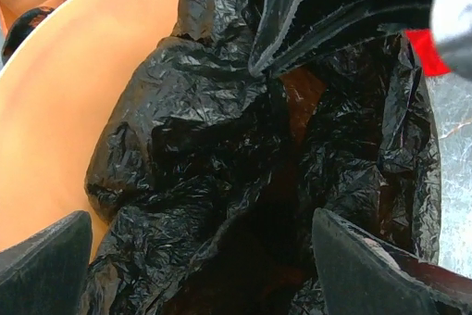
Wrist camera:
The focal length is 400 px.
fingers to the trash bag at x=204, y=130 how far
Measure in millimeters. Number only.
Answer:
59
